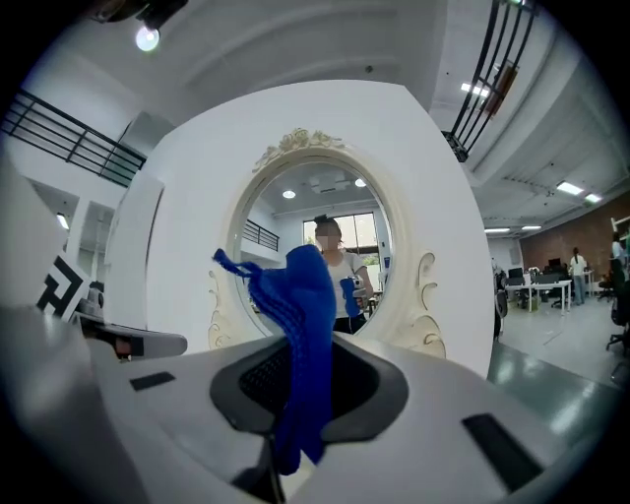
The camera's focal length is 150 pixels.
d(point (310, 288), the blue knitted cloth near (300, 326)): 24 mm
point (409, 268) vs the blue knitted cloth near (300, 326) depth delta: 184 mm
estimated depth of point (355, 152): 346 mm
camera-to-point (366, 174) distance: 338 mm
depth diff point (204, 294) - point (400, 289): 148 mm
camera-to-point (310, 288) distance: 94 mm
